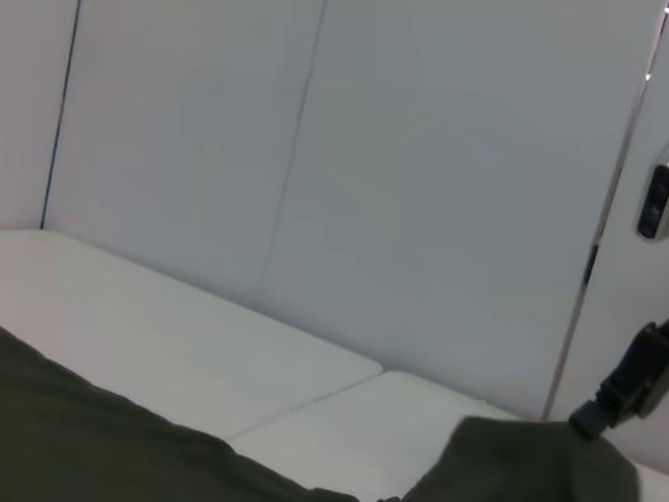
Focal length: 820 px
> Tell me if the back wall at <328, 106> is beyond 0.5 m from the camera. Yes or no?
Yes.
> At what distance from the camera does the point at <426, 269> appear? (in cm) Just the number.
90.1
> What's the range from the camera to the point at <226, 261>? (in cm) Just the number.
101.3
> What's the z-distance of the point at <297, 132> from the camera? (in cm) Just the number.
95.3
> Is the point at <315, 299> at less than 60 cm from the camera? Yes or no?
No.
